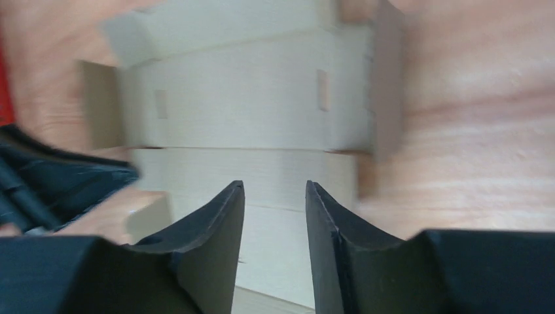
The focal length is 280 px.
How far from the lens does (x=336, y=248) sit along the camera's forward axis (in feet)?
0.234

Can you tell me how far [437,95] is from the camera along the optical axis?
0.583 ft

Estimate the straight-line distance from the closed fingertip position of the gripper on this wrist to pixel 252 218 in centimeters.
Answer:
11.8

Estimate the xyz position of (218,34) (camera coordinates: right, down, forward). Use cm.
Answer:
(-4.9, -10.7, 24.7)

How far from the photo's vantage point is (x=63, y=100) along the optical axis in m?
0.379

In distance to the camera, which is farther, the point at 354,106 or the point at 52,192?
the point at 52,192

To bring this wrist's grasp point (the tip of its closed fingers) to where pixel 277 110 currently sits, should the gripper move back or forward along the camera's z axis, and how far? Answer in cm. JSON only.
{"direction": "forward", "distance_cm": 8.2}

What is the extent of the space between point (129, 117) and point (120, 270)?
1.058 ft

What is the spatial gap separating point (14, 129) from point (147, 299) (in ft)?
1.041

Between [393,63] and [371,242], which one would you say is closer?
[371,242]

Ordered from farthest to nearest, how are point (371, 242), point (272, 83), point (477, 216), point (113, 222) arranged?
point (113, 222) → point (272, 83) → point (477, 216) → point (371, 242)

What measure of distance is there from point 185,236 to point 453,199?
0.577ft

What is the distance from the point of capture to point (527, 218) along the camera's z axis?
0.165 metres

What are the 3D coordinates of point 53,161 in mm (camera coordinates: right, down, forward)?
(-198, 6, 249)

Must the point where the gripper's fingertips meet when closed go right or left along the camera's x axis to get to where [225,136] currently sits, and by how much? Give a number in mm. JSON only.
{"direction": "left", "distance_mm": 40}

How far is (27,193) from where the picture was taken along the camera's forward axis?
0.238 meters

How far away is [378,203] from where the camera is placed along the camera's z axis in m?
0.204

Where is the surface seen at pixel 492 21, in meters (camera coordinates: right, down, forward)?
(0.125, -0.077, 0.160)

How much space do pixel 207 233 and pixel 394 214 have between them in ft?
0.529

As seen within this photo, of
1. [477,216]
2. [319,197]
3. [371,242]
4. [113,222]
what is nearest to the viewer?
[371,242]

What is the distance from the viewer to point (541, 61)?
6.01 inches

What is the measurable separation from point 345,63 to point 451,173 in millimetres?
102

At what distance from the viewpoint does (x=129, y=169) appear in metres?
0.296

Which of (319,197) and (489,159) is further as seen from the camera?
(489,159)

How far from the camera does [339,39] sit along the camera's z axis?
200 mm

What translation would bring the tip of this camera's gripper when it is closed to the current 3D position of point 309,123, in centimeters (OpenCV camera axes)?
(3.4, -4.3, 7.1)

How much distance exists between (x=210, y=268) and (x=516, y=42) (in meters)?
0.197
